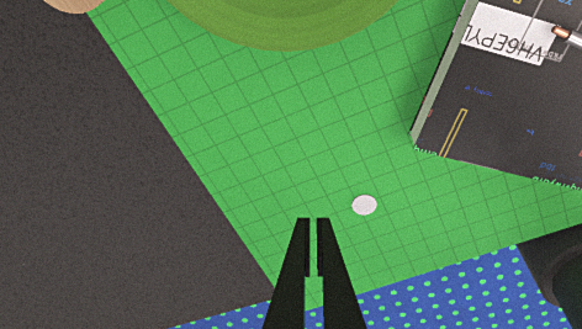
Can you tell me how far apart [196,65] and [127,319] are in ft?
0.98

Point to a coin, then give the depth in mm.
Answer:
(364, 203), 444 mm

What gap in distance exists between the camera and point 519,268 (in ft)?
4.29

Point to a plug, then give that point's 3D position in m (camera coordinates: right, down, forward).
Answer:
(578, 40), at (0.192, -0.083, 0.328)

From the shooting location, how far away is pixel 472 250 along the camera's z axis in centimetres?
47.2

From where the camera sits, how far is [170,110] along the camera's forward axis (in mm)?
403

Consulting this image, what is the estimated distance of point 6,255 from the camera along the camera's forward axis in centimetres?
49.1

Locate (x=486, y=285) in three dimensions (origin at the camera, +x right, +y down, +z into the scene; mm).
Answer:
(532, 328, 1343)

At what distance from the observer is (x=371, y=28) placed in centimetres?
36.3

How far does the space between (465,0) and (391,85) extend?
79 millimetres

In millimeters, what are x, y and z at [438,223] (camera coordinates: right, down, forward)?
(135, 54, 456)

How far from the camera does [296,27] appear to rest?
34.7 centimetres

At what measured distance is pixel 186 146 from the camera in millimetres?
420

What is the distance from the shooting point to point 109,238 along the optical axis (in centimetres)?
47.7
